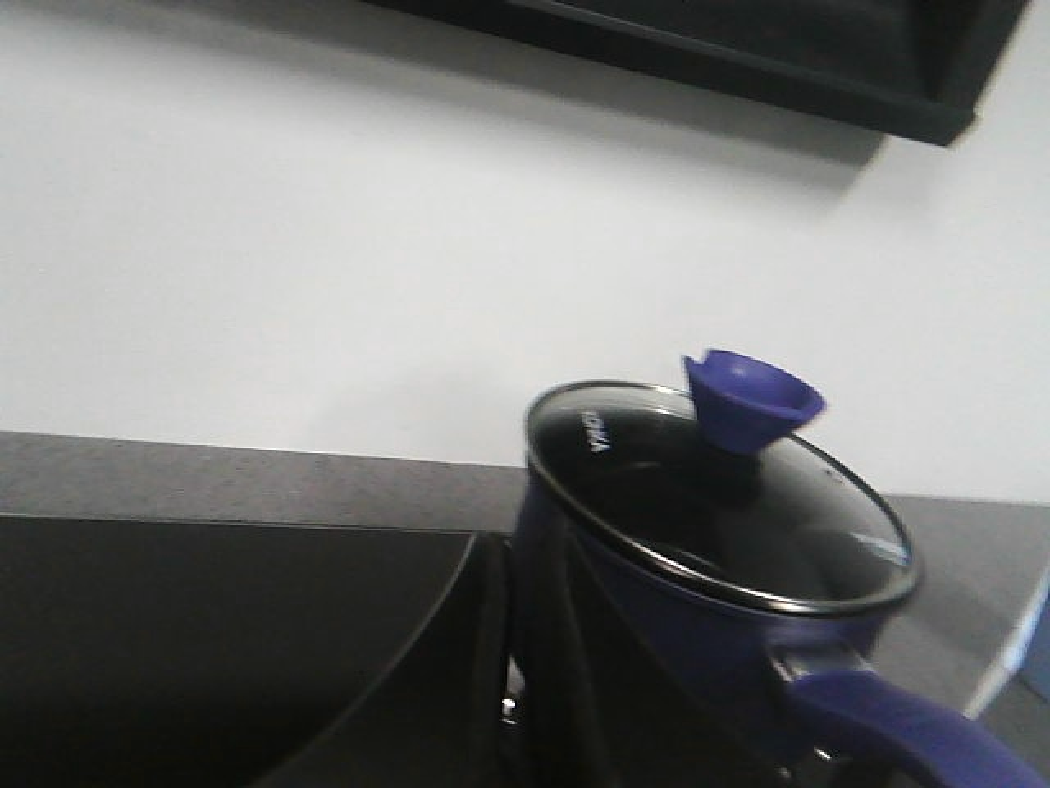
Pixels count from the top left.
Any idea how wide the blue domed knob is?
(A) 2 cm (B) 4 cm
B

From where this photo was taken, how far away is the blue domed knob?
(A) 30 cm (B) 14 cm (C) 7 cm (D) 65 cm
A

